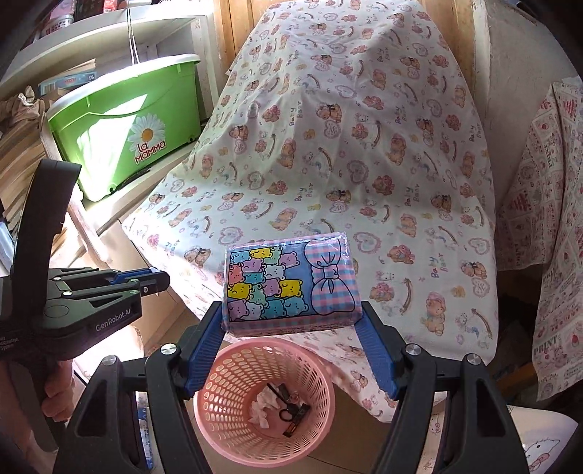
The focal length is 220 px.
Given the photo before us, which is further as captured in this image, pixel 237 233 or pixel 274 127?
pixel 274 127

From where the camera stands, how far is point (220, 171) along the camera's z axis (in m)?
0.385

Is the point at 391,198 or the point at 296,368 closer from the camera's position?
the point at 391,198

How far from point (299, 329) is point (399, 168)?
11.15 inches

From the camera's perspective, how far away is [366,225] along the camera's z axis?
0.892ft

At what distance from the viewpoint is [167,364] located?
0.061 meters

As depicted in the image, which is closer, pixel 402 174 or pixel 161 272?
pixel 161 272

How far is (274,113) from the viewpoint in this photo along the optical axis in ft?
1.040

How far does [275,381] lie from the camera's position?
500 mm

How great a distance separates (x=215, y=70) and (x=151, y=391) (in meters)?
0.708

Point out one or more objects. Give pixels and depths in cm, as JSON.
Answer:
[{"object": "round pink perforated plastic basket", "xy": [219, 412], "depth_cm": 33.7}, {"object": "daisy label", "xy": [149, 135], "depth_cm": 43.0}, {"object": "pink-and-blue gingham bow", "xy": [331, 274], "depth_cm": 11.3}]

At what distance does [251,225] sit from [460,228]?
0.978 feet

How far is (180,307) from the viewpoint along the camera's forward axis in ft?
2.152

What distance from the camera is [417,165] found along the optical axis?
0.895 ft

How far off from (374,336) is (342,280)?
0.035 metres

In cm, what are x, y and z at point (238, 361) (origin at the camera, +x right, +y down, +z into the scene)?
(-10.7, 23.5, 40.2)

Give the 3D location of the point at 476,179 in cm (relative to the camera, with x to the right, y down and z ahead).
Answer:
(32.7, -11.7, 28.1)

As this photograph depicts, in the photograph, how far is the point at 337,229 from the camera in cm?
27.3
